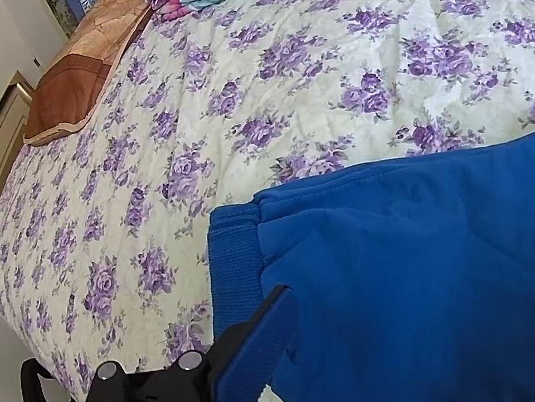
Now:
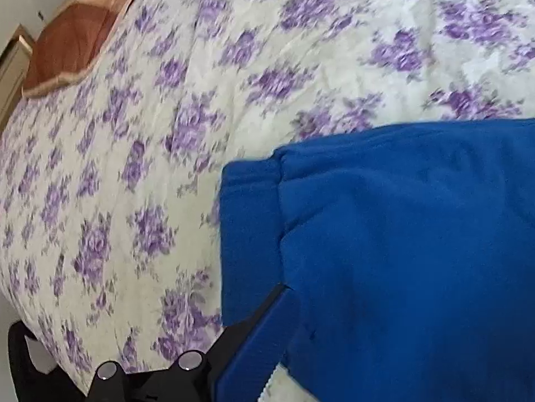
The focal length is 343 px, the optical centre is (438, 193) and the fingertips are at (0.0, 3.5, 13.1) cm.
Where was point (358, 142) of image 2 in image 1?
[327, 183]
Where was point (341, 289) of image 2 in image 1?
[317, 315]
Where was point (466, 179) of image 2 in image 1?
[427, 209]
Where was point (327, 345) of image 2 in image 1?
[309, 366]
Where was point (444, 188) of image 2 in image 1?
[405, 219]
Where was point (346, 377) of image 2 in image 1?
[326, 394]
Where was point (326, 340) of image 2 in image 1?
[308, 361]
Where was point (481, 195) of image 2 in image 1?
[443, 222]
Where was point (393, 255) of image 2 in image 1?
[362, 283]
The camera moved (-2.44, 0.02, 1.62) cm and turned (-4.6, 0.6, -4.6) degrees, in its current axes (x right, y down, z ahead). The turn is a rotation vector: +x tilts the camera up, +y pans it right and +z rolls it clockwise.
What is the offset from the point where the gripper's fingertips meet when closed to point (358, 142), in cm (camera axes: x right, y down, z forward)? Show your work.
Same point in image 1: (327, 183)
Lens distortion: too large to triangulate
Estimated depth ~ 18.1 cm
Right of the camera = (x - centre x) * depth / focal length = (358 - 438) * 18.1 / 343 = -4.2 cm
Down from the camera = (y - centre y) * depth / focal length = (142 - 193) * 18.1 / 343 = -2.7 cm
Offset = (right, down, depth) - fingertips = (-4.2, -2.7, 18.1) - (0.0, 3.5, 13.1) = (-4.2, -6.2, 5.0) cm
Between the fingers? no
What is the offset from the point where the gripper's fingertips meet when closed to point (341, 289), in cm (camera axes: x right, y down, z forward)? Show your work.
Same point in image 1: (317, 315)
Lens distortion: too large to triangulate
Estimated depth ~ 14.8 cm
Right of the camera ~ -4.4 cm
Down from the camera ~ 4.4 cm
Offset = (right, down, depth) - fingertips = (-4.4, 4.4, 14.8) - (0.0, 3.5, 13.1) = (-4.4, 0.9, 1.7) cm
Between the fingers? maybe
